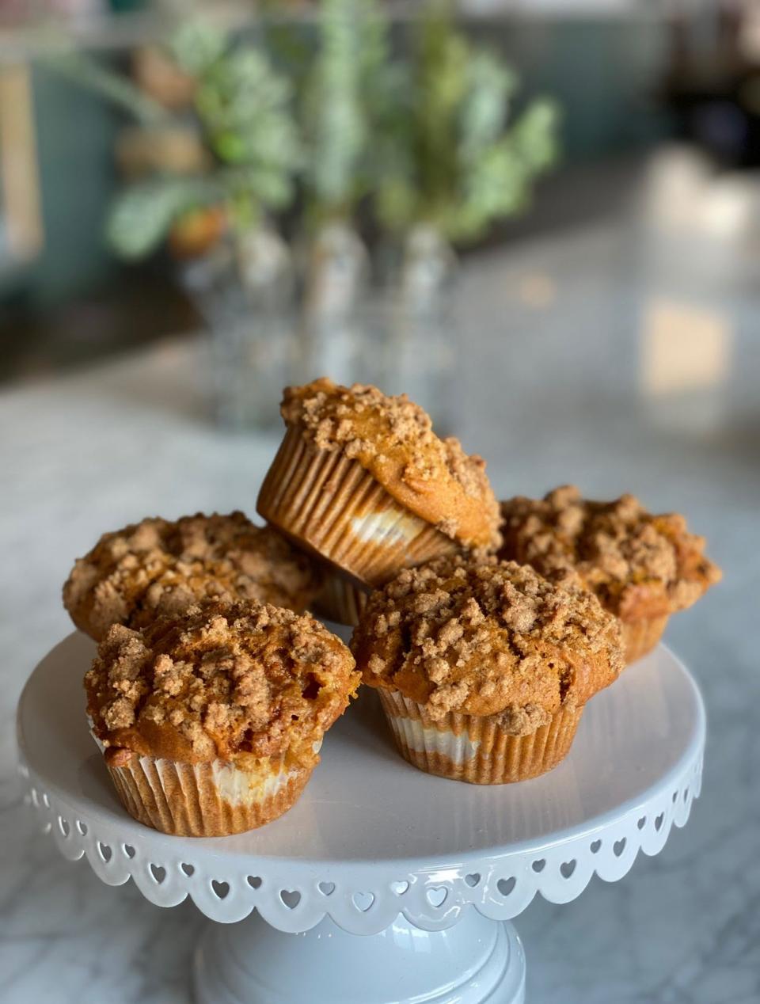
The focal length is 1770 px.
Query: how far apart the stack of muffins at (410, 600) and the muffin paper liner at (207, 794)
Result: 9.3 cm
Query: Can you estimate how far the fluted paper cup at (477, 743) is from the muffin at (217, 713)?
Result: 8.5 cm
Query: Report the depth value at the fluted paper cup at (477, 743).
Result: 55.6 cm
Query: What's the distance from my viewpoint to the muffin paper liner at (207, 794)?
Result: 53.3 cm
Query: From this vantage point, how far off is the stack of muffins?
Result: 57.4 cm
